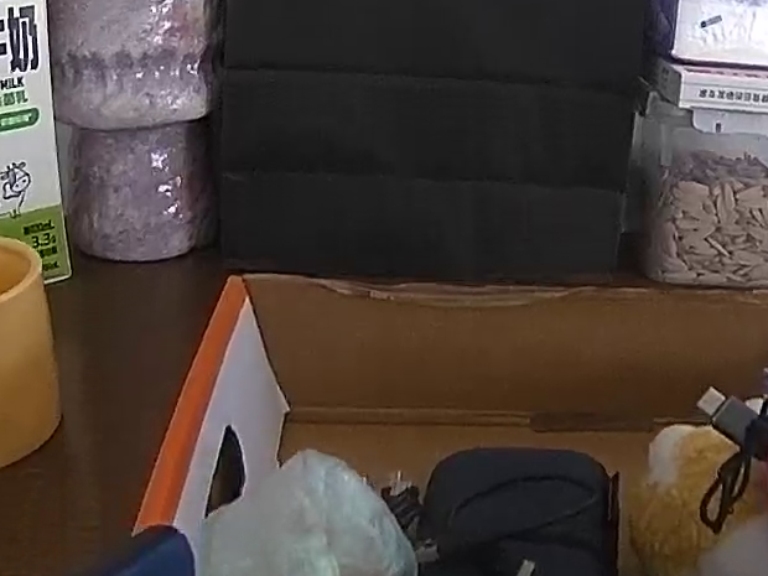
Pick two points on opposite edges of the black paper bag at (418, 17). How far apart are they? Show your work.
Actual size ≈ 25.1 cm
Endpoints: (224, 2), (645, 36)
Apparent size = √((645 − 224)² + (36 − 2)²) = 422 px
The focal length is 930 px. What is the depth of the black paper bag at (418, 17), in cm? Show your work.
Distance = focal length × actual size / apparent size = 930 × 25.1 / 422 = 55.3 cm
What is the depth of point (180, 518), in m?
0.244
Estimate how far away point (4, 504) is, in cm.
33.1
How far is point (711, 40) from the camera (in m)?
0.515
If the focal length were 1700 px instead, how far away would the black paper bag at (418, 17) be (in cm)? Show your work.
Distance = focal length × actual size / apparent size = 1700 × 25.1 / 422 = 101.1 cm
